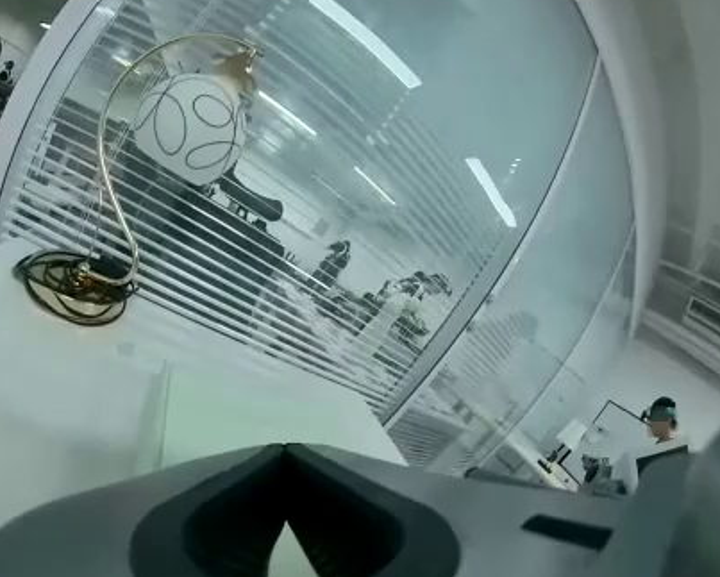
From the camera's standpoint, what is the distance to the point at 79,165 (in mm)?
255

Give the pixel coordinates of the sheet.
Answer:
[236, 413]

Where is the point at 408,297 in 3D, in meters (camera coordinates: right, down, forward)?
(0.118, 0.021, 0.679)

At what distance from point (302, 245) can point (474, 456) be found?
1531mm

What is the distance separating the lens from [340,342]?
0.618 meters

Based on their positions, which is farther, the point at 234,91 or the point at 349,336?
the point at 349,336

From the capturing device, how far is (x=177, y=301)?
388mm

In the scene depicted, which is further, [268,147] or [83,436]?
[268,147]

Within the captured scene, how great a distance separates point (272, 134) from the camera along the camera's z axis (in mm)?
406

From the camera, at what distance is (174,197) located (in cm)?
35.3

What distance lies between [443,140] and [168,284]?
2.059ft

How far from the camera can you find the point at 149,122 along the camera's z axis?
0.195m

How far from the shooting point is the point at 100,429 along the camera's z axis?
0.138 meters

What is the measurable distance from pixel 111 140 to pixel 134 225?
14.4 cm

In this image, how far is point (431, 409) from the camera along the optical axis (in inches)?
35.65

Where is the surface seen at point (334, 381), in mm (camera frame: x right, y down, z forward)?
(-56, 233, 653)

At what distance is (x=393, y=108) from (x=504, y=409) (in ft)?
4.434

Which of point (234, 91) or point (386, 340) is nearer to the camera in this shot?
point (234, 91)
